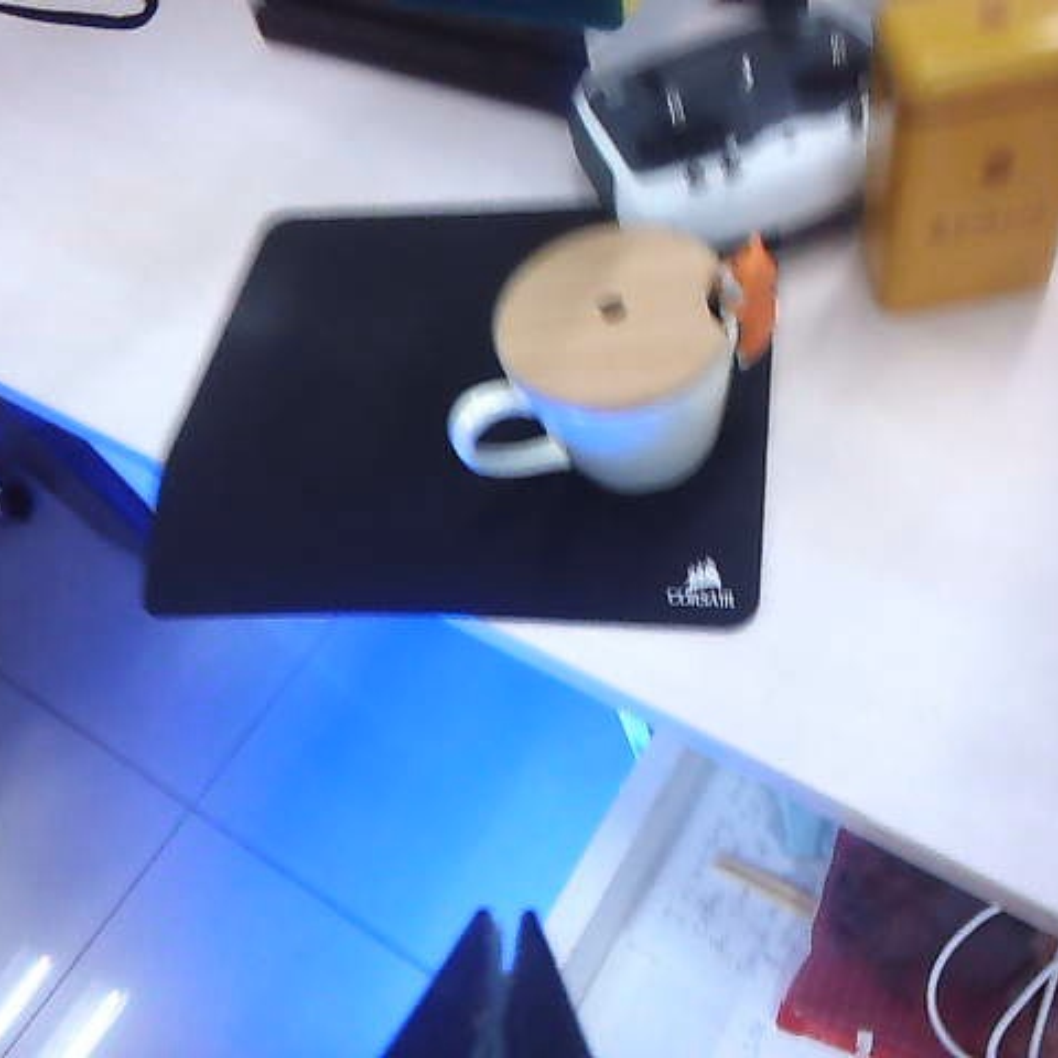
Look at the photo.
is the mug over 18 centimeters wide
True or false?
Answer:
False.
What is the distance between the camera and the mug in cm?
Answer:
41.4
